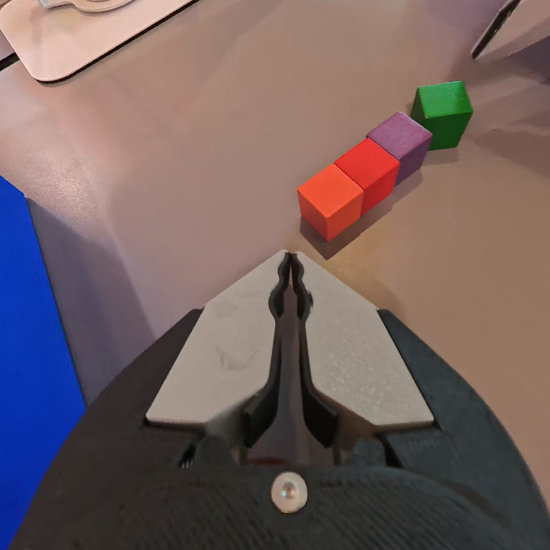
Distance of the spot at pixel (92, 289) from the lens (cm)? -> The depth is 19.2 cm.
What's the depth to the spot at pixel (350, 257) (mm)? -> The spot at pixel (350, 257) sits about 168 mm away.
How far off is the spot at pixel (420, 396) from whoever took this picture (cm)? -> It's 6.7 cm away.
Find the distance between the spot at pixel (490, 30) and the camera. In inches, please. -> The spot at pixel (490, 30) sits about 6.2 in away.
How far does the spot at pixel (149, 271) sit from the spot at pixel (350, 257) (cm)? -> approx 12.1 cm
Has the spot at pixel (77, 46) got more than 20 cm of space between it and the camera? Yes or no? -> Yes
